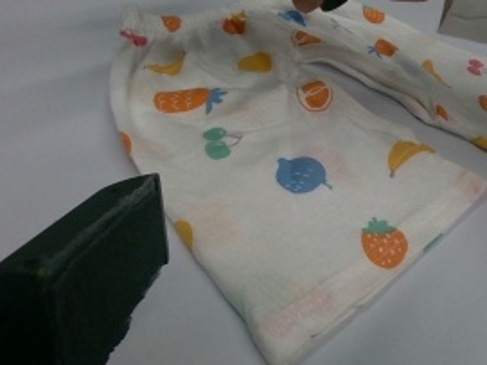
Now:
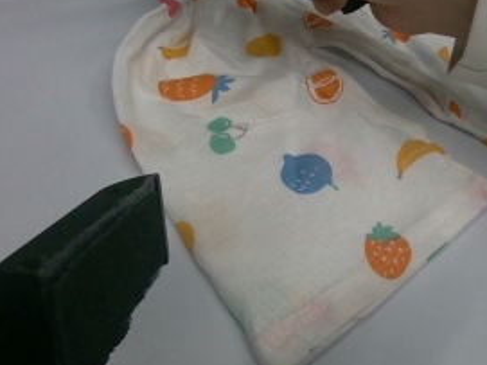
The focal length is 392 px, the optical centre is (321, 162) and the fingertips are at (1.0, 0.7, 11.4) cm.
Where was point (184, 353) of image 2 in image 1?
[185, 346]
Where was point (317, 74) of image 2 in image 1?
[307, 84]
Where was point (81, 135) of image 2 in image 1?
[80, 146]
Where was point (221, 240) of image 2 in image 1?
[220, 237]
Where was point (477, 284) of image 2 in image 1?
[474, 272]
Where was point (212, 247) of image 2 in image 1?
[211, 244]
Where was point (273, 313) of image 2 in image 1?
[274, 303]
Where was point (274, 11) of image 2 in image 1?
[262, 32]
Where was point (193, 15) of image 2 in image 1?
[182, 37]
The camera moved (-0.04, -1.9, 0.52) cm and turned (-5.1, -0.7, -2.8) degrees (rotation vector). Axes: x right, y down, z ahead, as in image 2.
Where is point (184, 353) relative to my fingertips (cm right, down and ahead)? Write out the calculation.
In image 1: (185, 346)
Lens distortion: small
With the camera's turn undone = (185, 346) rotated by (5.1, 0.7, 2.8) degrees = (187, 298)
Disparity in y = 298 - 353 = -55 px
Pixels from centre = 298 - 162 = 136 px
Depth = (focal length * move down - pixels from centre * move ahead) / disparity = (392 * (-1.9) - 136 * 0.52) / (-55) = (-744.8 - 70.72) / (-55) = -815.52 / (-55) = 14.8 cm
Right of the camera: about -5.3 cm
Down from the camera: about 7.3 cm
From the fingertips = (right, down, depth) - fingertips = (-5.3, 7.3, 14.8) - (1.0, 0.7, 11.4) = (-6.3, 6.6, 3.4) cm
Would the fingertips close on that exact spot? no
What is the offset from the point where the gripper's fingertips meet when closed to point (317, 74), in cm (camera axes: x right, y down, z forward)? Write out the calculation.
In image 1: (307, 84)
Lens distortion: small
With the camera's turn undone = (307, 84) rotated by (5.1, 0.7, 2.8) degrees = (316, 47)
Disparity in y = 47 - 74 = -27 px
Pixels from centre = 47 - 162 = -115 px
Depth = (focal length * move down - pixels from centre * move ahead) / disparity = (392 * (-1.9) - (-115) * 0.52) / (-27) = (-744.8 - (-59.8)) / (-27) = -685 / (-27) = 25.4 cm
Right of the camera = (x - centre x) * depth / focal length = (317 - 321) * 25.4 / 392 = -0.3 cm
Down from the camera = (y - centre y) * depth / focal length = (74 - 162) * 25.4 / 392 = -5.7 cm
From the fingertips = (right, down, depth) - fingertips = (-0.3, -5.7, 25.4) - (1.0, 0.7, 11.4) = (-1.3, -6.4, 14.0) cm
Would the fingertips close on that exact spot? no
